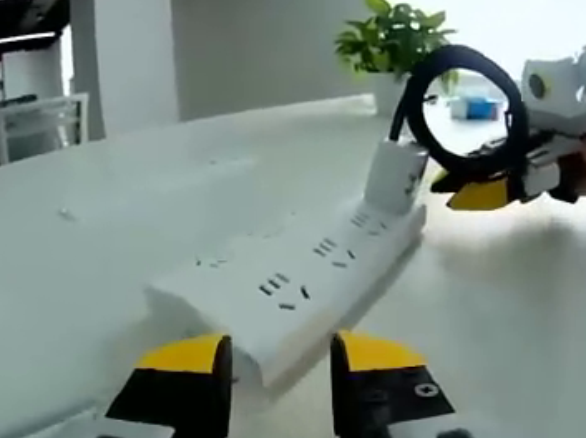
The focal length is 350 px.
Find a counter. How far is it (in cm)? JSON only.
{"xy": [555, 321], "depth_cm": 14.1}
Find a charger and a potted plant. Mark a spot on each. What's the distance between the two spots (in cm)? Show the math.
Charger: pixel (397, 178), depth ≈ 23.5 cm
Potted plant: pixel (394, 35), depth ≈ 87.0 cm
Offset in the image plane ≈ 45.4 cm
Depth offset = 87.0 - 23.5 = 63.5 cm
Total distance = √(offset in the image plane² + depth offset²) = √(45.4² + 63.5²) = 78.1 cm
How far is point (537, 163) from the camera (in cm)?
22.1
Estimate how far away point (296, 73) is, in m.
2.782
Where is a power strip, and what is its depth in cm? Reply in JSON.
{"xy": [286, 287], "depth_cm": 17.0}
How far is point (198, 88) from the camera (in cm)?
352.7
